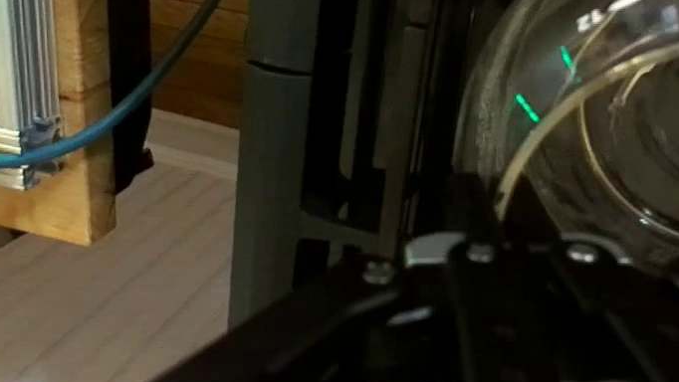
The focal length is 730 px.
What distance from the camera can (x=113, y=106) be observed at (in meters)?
0.488

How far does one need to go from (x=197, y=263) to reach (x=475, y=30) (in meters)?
0.796

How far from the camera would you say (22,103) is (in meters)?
0.420

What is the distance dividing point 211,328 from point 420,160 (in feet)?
2.124

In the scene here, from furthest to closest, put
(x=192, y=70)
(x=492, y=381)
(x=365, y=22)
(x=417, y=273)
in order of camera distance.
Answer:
(x=192, y=70)
(x=365, y=22)
(x=417, y=273)
(x=492, y=381)

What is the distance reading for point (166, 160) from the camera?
1301mm

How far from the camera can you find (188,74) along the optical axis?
1.452 meters

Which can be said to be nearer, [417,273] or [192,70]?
[417,273]

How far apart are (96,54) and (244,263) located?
17.4cm

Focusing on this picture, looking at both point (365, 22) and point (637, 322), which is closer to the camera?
point (637, 322)

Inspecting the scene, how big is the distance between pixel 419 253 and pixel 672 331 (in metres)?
0.050

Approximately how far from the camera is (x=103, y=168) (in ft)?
1.574

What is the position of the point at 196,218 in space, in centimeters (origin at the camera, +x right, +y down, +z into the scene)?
(-22.1, 4.1, 114.6)

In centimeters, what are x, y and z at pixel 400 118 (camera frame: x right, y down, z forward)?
(2.7, -3.1, 31.4)

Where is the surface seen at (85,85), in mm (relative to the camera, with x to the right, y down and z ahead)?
(-154, -65, 444)

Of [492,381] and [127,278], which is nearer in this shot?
[492,381]

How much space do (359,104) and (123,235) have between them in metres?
0.821

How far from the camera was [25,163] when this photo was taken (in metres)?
0.424

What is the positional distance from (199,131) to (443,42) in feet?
3.793

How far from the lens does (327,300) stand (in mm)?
114

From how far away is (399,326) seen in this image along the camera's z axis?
122mm

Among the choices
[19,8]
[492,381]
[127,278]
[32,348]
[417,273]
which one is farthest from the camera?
[127,278]

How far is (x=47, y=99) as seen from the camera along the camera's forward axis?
43.6 cm
